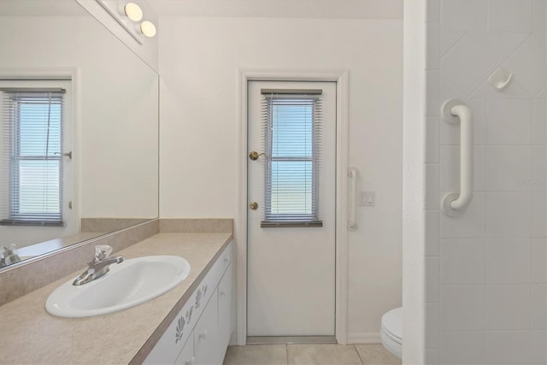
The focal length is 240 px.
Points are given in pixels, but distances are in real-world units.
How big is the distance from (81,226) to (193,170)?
0.80 m

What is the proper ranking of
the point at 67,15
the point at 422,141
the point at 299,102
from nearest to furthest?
the point at 422,141 → the point at 67,15 → the point at 299,102

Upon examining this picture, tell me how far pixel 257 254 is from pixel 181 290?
1.05 m

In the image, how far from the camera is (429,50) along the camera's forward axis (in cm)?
77

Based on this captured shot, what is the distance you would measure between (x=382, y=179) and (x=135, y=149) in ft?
5.76

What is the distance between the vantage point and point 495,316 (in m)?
0.79

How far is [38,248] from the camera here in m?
0.93

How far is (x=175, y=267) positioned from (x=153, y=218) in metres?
0.75

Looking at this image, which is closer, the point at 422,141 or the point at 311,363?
the point at 422,141

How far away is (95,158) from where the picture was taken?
1.23 metres

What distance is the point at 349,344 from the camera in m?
1.81

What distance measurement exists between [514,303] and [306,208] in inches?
48.5

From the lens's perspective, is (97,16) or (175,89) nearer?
(97,16)

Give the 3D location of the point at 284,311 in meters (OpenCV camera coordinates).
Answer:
(0.08, 0.99, 1.86)

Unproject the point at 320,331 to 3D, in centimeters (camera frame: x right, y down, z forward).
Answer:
(36, 115, 187)

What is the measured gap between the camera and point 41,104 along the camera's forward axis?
960 mm

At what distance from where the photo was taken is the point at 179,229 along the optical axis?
1.81 m

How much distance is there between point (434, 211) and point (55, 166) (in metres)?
1.47

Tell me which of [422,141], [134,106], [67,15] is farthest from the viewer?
[134,106]

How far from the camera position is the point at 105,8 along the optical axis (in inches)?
50.1

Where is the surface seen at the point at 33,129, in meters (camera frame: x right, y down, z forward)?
(-0.92, -0.20, 0.93)

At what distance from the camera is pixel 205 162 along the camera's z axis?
182 cm

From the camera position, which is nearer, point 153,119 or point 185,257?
point 185,257
